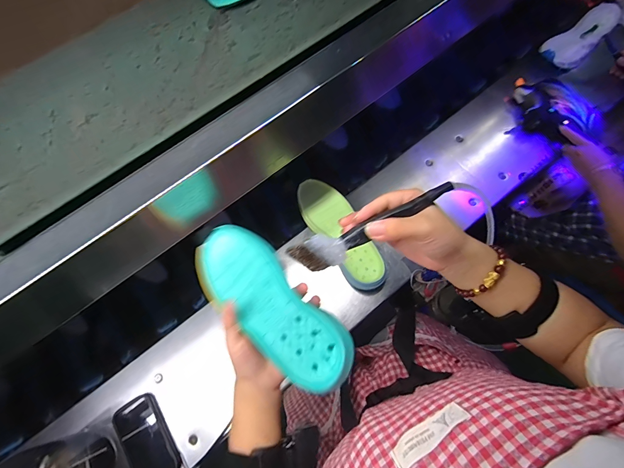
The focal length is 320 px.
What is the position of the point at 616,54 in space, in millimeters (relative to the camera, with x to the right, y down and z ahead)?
(782, -461, 806)

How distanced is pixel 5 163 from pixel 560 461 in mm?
536

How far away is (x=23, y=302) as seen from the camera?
25.71 inches

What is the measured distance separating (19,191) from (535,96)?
0.994 m

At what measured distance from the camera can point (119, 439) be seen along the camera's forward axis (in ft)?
2.002

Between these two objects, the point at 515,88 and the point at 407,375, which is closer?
the point at 407,375

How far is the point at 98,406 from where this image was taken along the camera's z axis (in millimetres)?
636

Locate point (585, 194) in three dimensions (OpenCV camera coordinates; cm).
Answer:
(66.8, -9.7, 77.1)

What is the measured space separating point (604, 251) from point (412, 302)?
0.448m

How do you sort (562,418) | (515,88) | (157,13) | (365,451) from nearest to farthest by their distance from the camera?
(562,418) → (365,451) → (157,13) → (515,88)

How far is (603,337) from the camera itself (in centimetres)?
28.5

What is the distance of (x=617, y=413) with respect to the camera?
7.88 inches

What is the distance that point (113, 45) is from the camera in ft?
1.262

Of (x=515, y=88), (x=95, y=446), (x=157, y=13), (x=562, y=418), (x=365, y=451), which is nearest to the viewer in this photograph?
(x=562, y=418)

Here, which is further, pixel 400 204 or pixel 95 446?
pixel 95 446

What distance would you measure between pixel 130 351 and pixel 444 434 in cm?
72.0

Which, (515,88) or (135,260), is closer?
(135,260)

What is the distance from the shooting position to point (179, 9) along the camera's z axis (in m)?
0.397

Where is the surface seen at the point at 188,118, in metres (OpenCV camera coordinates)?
(-0.134, -0.126, 0.345)

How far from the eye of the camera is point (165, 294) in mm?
772

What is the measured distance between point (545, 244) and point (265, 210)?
2.538 ft

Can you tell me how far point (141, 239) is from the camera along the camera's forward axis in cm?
71.6

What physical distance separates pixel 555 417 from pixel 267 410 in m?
0.269
